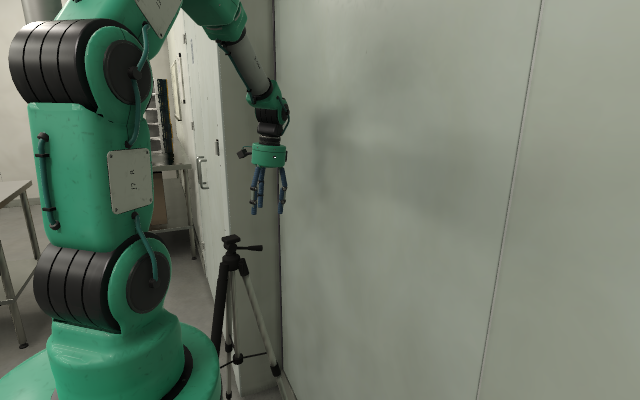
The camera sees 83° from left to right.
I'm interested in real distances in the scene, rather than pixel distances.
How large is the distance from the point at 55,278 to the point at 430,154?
0.604 m

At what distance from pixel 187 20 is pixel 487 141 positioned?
2.209 meters

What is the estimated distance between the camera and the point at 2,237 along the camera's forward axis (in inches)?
146.38

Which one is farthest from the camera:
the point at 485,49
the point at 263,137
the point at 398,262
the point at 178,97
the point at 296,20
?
the point at 178,97

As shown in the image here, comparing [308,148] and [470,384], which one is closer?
[470,384]

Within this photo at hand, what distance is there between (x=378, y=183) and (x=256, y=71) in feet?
1.315

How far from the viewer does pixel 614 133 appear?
1.285 ft

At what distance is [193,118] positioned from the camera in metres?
2.533

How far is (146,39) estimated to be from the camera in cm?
45.8

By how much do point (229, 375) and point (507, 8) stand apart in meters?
1.431

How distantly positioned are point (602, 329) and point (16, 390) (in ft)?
2.647

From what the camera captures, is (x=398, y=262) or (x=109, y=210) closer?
(x=109, y=210)

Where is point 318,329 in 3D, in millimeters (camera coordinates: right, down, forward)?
(-5, 469, 1308)

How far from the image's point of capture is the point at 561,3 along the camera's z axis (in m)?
0.427

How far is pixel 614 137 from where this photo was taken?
0.392 m

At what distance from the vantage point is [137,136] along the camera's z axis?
46.5cm

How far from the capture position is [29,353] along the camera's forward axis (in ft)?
6.828

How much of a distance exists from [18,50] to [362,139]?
25.56 inches

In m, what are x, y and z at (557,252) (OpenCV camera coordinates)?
(0.305, 0.067, 0.464)

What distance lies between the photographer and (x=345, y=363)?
1.119 metres

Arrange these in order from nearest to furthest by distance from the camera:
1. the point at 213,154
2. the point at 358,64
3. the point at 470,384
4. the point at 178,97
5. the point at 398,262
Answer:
the point at 470,384 < the point at 398,262 < the point at 358,64 < the point at 213,154 < the point at 178,97

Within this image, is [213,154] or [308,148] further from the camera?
[213,154]

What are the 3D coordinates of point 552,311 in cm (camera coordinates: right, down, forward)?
(30.8, 14.8, 47.9)
